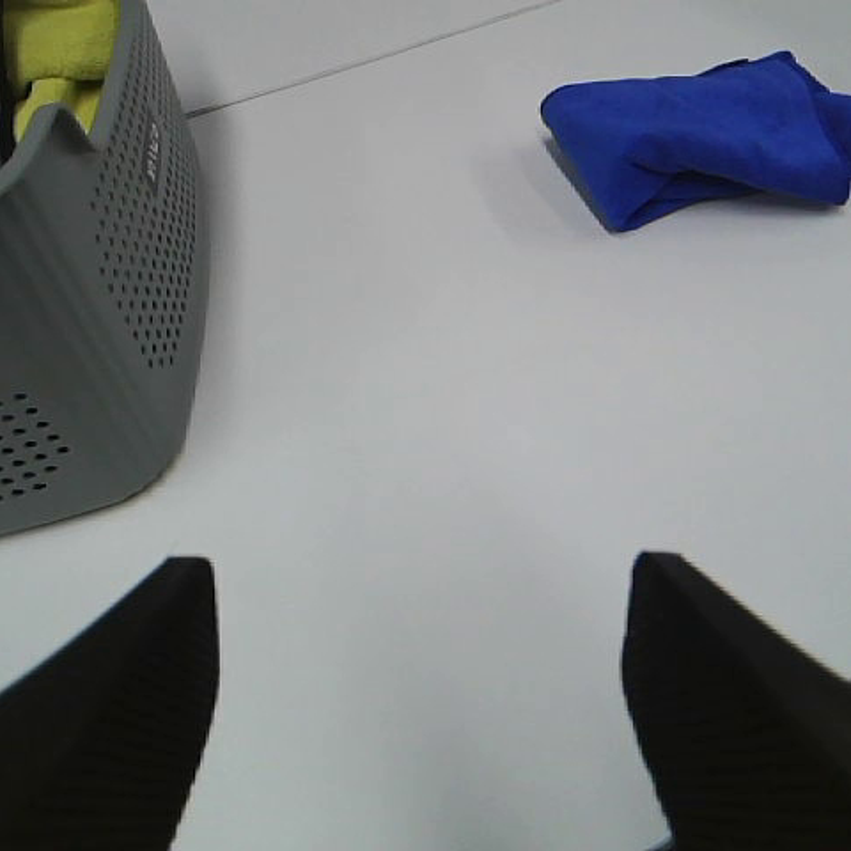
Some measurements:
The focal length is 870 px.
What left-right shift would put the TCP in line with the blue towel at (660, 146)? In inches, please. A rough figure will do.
Right by 6 in.
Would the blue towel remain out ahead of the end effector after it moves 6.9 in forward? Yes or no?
Yes.
